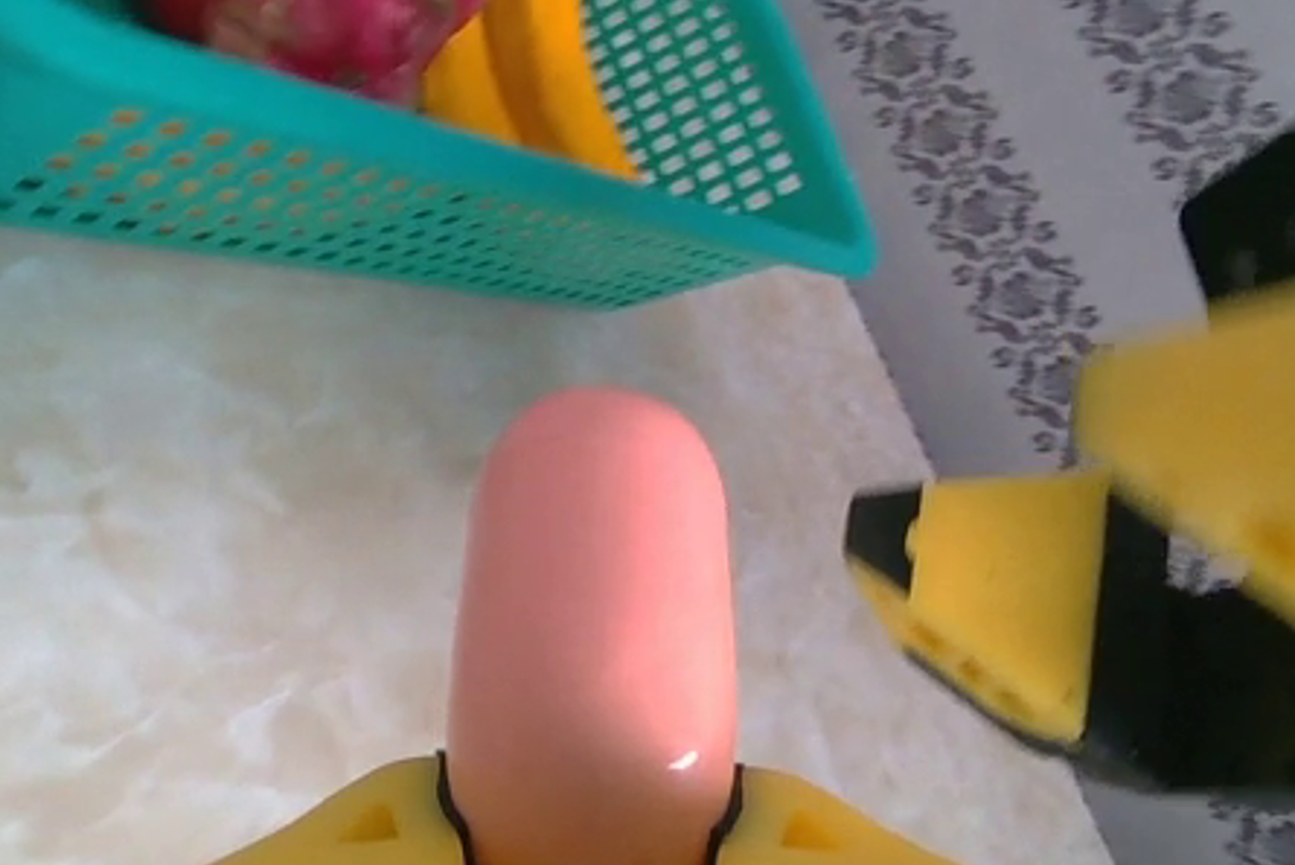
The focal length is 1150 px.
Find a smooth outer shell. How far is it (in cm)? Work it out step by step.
Pixel: (592, 703)
Opposite edges: (449, 733), (734, 733)
Size in the image = 734 − 449 = 285 px
Actual size ≈ 1.9 cm
Depth = focal length × actual size / size in the image = 1150 × 1.9 / 285 = 7.7 cm
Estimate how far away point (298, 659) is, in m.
0.297
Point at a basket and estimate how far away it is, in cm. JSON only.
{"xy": [24, 100], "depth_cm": 22.0}
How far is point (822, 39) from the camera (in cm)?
78.7
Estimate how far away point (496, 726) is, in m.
0.075
